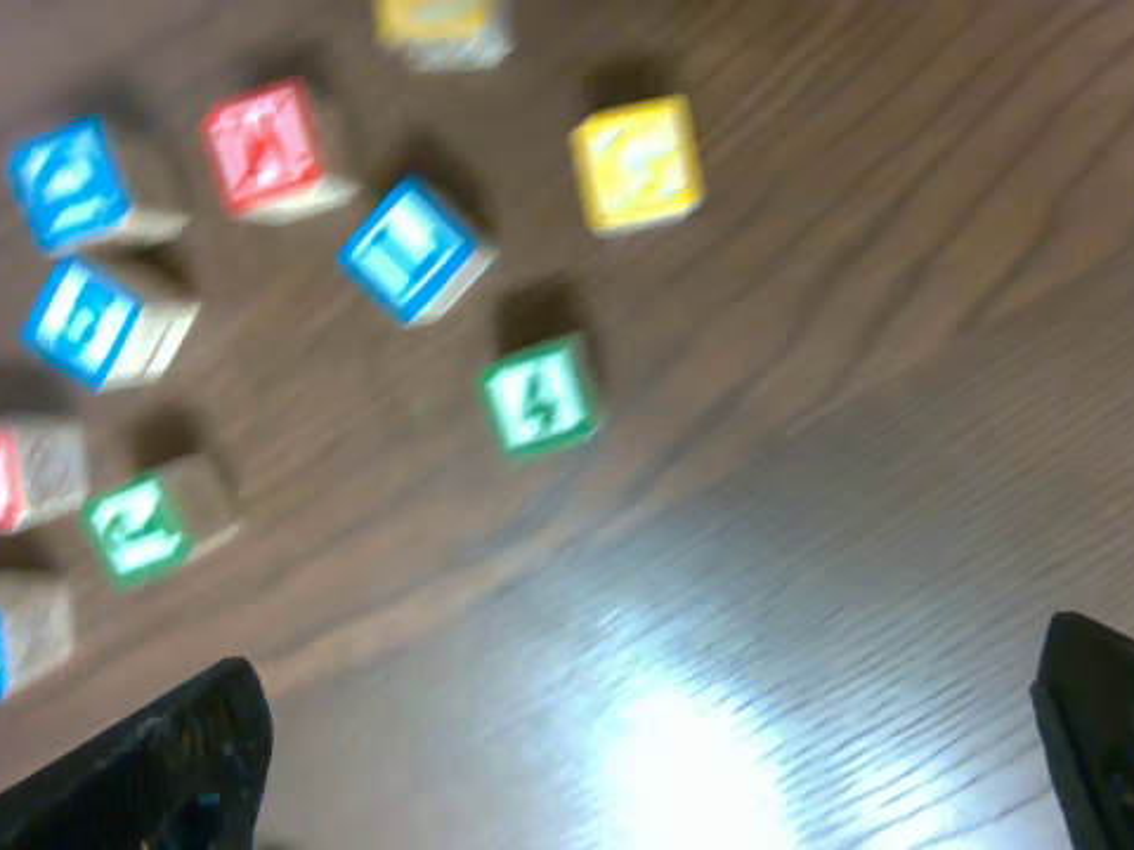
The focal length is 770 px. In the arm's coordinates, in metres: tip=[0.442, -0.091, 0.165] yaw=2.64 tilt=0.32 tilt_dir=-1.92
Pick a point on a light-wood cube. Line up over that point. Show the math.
Light-wood cube: at (8, 463)
Spot straight below the gripper: (656, 465)
Gap right in the image ≈ -0.210 m
Gap up in the image ≈ 0.003 m
Image right, in the arm's axes = (cos(yaw), sin(yaw)) = (cos(2.64), sin(2.64)) = (-0.877, 0.481)
Image up, in the arm's axes = (-sin(yaw), cos(yaw)) = (-0.481, -0.877)
Move = gap right * image right + gap up * image up = -0.210 * (-0.877, 0.481) + 0.003 * (-0.481, -0.877) = (0.183, -0.104) m
Goal = tip + move = (0.442, -0.091) + (0.183, -0.104) = (0.625, -0.195) m
Length of the move = sqrt(0.183^2 + (-0.104)^2) = 0.210 m
Lined up before moving (within 0.02 m)? 0.210 >= 0.02, so no
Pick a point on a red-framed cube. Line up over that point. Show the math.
Red-framed cube: at (270, 138)
Spot straight below the gripper: (656, 465)
Gap right in the image ≈ -0.115 m
Gap up in the image ≈ 0.103 m
Image right, in the arm's axes = (cos(yaw), sin(yaw)) = (cos(2.64), sin(2.64)) = (-0.877, 0.481)
Image up, in the arm's axes = (-sin(yaw), cos(yaw)) = (-0.481, -0.877)
Move = gap right * image right + gap up * image up = -0.115 * (-0.877, 0.481) + 0.103 * (-0.481, -0.877) = (0.051, -0.146) m
Goal = tip + move = (0.442, -0.091) + (0.051, -0.146) = (0.493, -0.237) m
Length of the move = sqrt(0.051^2 + (-0.146)^2) = 0.155 m
Lined up before moving (within 0.02 m)? 0.155 >= 0.02, so no
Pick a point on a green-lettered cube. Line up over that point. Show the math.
Green-lettered cube: at (537, 381)
Spot straight below the gripper: (656, 465)
Gap right in the image ≈ -0.036 m
Gap up in the image ≈ 0.032 m
Image right, in the arm's axes = (cos(yaw), sin(yaw)) = (cos(2.64), sin(2.64)) = (-0.877, 0.481)
Image up, in the arm's axes = (-sin(yaw), cos(yaw)) = (-0.481, -0.877)
Move = gap right * image right + gap up * image up = -0.036 * (-0.877, 0.481) + 0.032 * (-0.481, -0.877) = (0.016, -0.045) m
Goal = tip + move = (0.442, -0.091) + (0.016, -0.045) = (0.458, -0.136) m
Length of the move = sqrt(0.016^2 + (-0.045)^2) = 0.048 m
Lined up before moving (within 0.02 m)? 0.048 >= 0.02, so no
